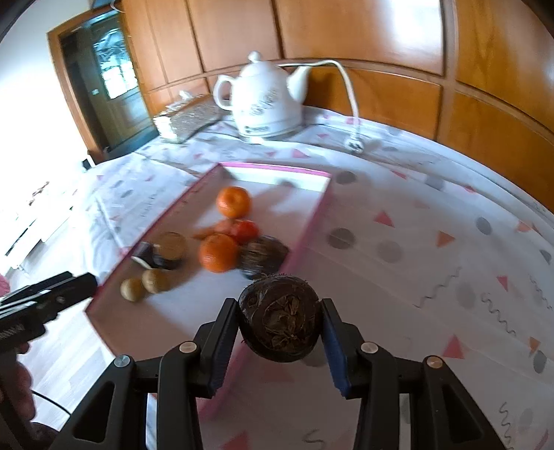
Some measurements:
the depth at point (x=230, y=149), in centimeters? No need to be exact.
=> 45 centimeters
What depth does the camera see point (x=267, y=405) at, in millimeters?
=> 132 millimeters
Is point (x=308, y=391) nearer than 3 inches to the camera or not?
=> no
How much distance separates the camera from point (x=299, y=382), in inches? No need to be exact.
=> 6 inches
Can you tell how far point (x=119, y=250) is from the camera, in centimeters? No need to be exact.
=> 28 centimeters
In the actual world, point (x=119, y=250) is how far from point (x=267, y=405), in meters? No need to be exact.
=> 0.29 meters
